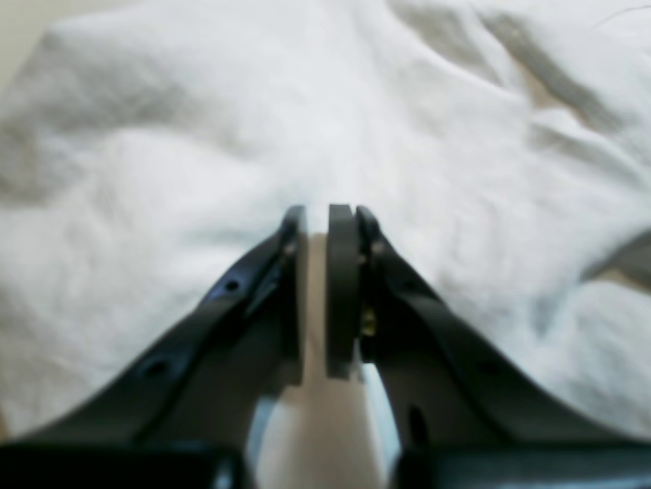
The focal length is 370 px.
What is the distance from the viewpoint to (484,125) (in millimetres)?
164

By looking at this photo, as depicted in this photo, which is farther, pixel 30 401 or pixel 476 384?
pixel 30 401

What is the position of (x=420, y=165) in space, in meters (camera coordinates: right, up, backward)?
(0.040, 0.034, -0.157)

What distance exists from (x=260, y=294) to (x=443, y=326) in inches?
1.65

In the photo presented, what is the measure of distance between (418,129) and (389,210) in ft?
0.14

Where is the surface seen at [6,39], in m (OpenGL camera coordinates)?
(-0.160, 0.103, -0.183)

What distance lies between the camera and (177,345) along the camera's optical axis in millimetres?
66

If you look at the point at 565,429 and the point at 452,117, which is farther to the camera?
the point at 452,117

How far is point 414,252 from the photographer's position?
0.459 ft

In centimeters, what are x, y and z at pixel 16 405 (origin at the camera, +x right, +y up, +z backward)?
(-9.3, -4.8, -10.9)

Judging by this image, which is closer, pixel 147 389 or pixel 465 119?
pixel 147 389

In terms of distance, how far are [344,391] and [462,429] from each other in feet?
0.23

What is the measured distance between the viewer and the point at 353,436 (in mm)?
120

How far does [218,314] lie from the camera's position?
7.5 cm

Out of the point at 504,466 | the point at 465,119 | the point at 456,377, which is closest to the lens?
the point at 504,466

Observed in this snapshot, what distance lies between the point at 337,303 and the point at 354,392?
0.04 metres

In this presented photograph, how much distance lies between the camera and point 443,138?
0.534 feet

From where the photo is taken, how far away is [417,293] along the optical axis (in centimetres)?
8.3

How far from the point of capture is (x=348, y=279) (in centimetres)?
10.2

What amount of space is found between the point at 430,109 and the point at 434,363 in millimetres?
133

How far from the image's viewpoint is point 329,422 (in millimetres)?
122

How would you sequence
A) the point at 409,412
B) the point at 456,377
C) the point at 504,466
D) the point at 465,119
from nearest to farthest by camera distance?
the point at 504,466
the point at 456,377
the point at 409,412
the point at 465,119
